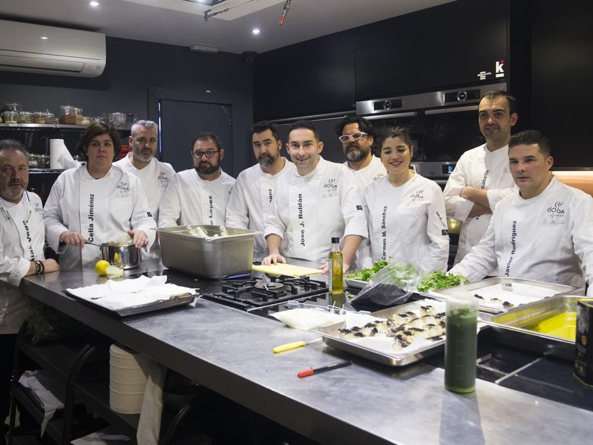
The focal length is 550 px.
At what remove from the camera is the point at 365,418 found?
3.68 feet

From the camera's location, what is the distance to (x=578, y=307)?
51.7 inches

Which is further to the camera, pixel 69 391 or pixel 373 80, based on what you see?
pixel 373 80

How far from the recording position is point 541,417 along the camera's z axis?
112 centimetres

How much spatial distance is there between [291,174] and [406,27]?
2.03m

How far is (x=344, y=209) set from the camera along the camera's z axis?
336 centimetres

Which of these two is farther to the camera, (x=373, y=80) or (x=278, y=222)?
(x=373, y=80)

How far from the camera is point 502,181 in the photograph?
11.2 ft

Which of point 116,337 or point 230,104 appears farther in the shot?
point 230,104

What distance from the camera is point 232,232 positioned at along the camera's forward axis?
9.22ft

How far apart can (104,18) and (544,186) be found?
12.6 ft

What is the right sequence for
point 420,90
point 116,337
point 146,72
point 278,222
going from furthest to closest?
point 146,72 > point 420,90 > point 278,222 > point 116,337

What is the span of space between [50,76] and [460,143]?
3.68 metres

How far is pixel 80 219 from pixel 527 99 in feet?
10.7

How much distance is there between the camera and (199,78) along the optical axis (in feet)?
19.7

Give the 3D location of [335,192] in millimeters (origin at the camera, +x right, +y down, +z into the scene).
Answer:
(247, -191, 3479)

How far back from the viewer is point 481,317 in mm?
1656

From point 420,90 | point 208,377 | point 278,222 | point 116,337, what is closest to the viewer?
point 208,377

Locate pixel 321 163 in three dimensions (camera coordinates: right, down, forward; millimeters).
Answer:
(162, -381, 3559)

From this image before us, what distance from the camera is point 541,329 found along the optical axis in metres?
1.69

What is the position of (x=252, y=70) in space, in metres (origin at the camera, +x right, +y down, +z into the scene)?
(-0.52, -1.77, 6.39)

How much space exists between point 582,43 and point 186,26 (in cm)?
324

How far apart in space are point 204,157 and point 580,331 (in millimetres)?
3076
